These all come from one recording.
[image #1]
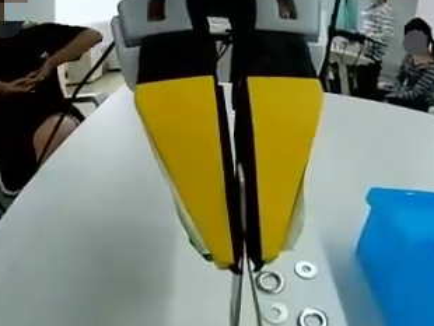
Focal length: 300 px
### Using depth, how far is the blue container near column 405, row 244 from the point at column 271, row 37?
Looks like 13.3 centimeters.

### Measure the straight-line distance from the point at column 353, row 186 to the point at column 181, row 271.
~20.3 centimeters

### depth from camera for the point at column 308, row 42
Its depth is about 8.7 centimeters.

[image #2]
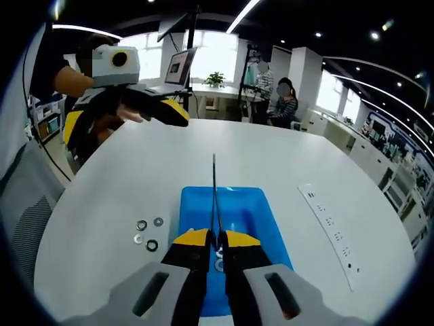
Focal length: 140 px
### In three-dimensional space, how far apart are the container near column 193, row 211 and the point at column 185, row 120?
Best guess: 13.6 centimeters.

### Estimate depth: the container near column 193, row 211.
I'd say 21.5 centimeters.

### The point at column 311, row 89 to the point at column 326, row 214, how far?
Looks like 415.3 centimeters.

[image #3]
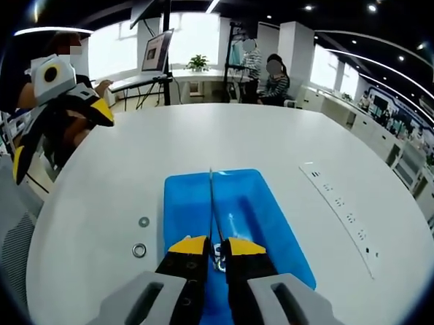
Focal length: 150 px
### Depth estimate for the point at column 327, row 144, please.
It's roughly 41.0 centimeters from the lens.

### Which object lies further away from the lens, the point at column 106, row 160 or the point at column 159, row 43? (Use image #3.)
The point at column 159, row 43, it's more distant.

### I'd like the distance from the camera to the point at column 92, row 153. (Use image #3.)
The camera is 29.8 centimeters from the point at column 92, row 153.

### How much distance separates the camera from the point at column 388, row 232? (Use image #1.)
Roughly 15.7 centimeters from the viewpoint.

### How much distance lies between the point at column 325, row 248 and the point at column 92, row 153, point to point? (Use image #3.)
Looks like 51.5 centimeters.

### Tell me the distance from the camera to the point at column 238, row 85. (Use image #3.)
It's roughly 196.0 centimeters from the lens.

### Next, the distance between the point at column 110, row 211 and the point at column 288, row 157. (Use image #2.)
It's about 49.9 centimeters.

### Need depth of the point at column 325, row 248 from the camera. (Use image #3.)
15.1 centimeters.

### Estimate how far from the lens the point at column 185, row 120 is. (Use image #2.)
It's about 15.3 centimeters away.

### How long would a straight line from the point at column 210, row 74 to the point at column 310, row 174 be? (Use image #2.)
About 293.4 centimeters.

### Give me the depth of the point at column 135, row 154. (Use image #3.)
Its depth is about 30.3 centimeters.

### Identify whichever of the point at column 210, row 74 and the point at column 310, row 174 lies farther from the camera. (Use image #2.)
The point at column 210, row 74 is the more distant one.

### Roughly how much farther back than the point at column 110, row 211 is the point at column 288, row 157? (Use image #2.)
The gap is 24.3 centimeters.

